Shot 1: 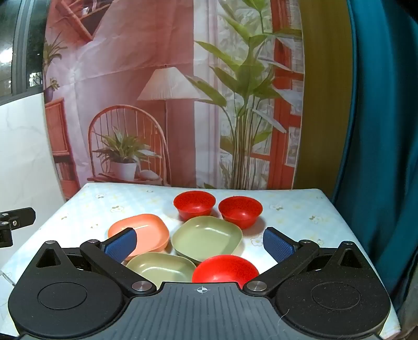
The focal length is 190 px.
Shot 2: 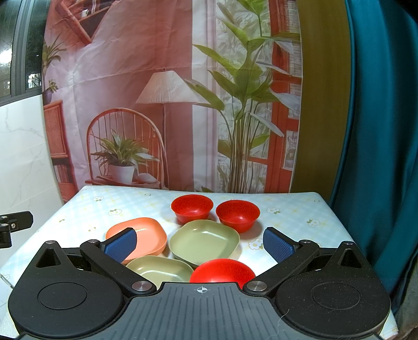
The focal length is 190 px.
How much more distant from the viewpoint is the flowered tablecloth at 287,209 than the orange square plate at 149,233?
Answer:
10.3 cm.
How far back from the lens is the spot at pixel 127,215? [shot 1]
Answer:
Depth: 57.7 cm.
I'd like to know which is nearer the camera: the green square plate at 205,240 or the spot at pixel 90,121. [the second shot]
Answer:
Closer: the green square plate at 205,240
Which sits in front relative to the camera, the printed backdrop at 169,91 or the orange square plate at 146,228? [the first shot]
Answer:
The orange square plate sits closer.
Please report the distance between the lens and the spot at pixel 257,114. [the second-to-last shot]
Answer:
It's roughly 65.2 cm from the lens.
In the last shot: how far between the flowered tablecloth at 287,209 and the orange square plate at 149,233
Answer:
Best guess: 44.1 cm.
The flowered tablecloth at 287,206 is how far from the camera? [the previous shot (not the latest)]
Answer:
Around 59.2 cm.
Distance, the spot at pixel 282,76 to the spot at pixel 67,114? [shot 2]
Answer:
~97.5 cm
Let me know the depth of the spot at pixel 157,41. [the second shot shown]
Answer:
Depth: 58.7 cm.
